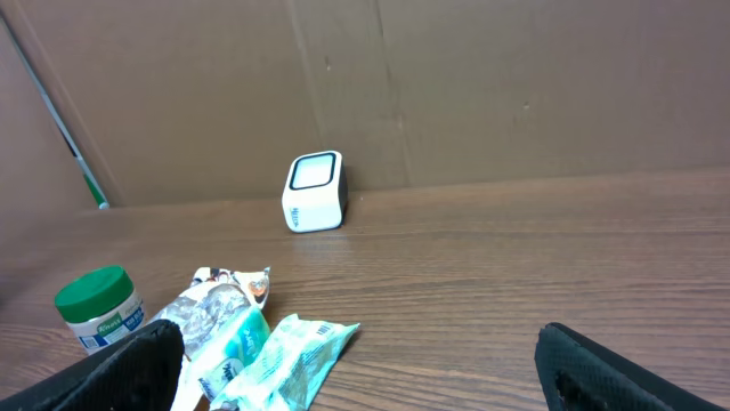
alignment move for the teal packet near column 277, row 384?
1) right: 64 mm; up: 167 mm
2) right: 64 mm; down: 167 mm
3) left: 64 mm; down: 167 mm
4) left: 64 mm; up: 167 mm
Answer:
3
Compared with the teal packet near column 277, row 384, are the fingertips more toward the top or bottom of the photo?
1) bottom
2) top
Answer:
2
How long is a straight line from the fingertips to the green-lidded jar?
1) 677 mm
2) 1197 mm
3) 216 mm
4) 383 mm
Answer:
4
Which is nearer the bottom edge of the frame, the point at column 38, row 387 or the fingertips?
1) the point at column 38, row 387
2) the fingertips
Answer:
1
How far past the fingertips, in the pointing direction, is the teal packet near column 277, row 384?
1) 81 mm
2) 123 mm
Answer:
2
